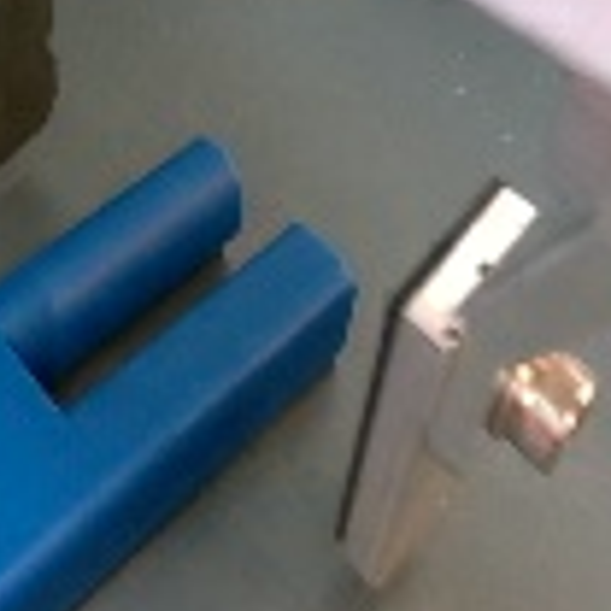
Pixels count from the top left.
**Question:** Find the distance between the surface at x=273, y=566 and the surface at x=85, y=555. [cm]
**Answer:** Approximately 3.1 centimetres.

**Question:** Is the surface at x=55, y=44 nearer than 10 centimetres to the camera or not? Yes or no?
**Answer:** no

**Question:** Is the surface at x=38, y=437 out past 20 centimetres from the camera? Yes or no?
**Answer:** no

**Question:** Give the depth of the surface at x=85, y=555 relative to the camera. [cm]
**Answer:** Roughly 12.0 centimetres.

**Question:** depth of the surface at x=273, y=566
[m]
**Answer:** The surface at x=273, y=566 sits about 0.137 metres away.

